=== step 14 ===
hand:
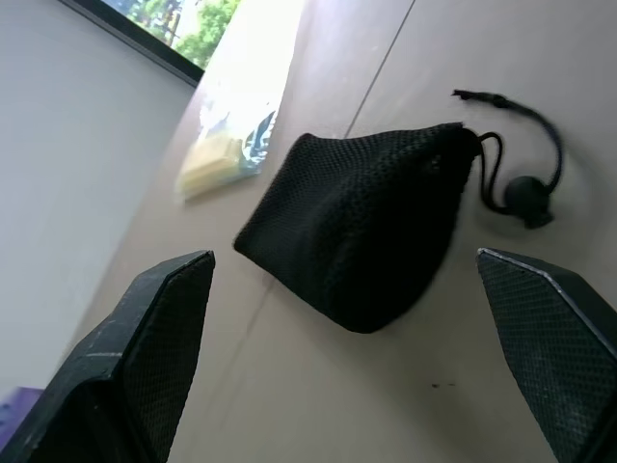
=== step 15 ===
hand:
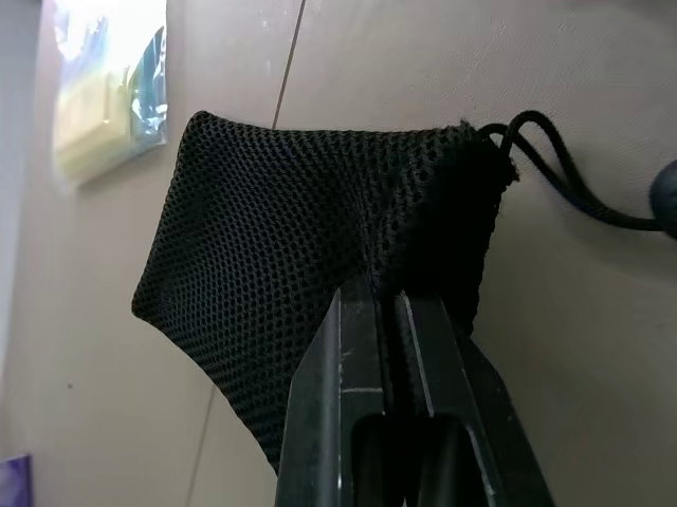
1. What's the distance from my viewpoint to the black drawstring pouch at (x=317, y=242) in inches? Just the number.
4
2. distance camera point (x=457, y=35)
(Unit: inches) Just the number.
5
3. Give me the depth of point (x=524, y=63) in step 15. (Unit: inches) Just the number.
4
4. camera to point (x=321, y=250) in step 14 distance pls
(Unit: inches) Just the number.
6
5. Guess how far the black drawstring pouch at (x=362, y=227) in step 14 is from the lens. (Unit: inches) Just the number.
6
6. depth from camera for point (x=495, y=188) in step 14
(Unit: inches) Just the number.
6
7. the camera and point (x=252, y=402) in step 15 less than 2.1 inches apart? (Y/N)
N
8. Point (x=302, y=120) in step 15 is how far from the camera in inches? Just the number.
6
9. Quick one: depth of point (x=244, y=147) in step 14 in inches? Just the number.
12
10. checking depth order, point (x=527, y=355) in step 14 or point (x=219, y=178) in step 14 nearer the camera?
point (x=527, y=355) in step 14
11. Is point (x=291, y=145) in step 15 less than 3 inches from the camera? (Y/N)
N
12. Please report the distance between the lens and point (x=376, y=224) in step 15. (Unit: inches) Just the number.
4
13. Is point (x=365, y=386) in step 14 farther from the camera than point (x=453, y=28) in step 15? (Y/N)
Y
